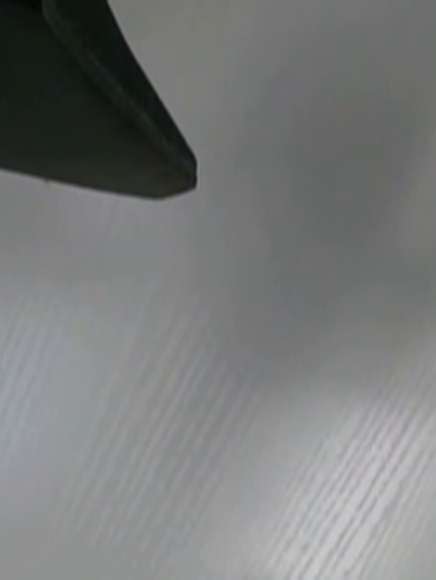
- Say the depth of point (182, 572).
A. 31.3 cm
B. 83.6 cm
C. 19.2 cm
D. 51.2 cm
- A. 31.3 cm
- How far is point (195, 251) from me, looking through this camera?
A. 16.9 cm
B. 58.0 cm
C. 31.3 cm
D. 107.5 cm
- C. 31.3 cm
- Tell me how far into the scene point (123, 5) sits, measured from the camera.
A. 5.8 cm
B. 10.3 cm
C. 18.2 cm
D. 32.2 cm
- D. 32.2 cm
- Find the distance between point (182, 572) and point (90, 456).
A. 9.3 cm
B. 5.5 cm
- B. 5.5 cm
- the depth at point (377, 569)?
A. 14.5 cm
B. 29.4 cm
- B. 29.4 cm
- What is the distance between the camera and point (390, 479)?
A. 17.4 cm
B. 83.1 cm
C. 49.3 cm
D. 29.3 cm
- D. 29.3 cm
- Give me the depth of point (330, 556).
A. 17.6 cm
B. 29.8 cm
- B. 29.8 cm
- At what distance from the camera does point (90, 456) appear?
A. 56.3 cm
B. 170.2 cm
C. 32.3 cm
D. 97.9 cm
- C. 32.3 cm
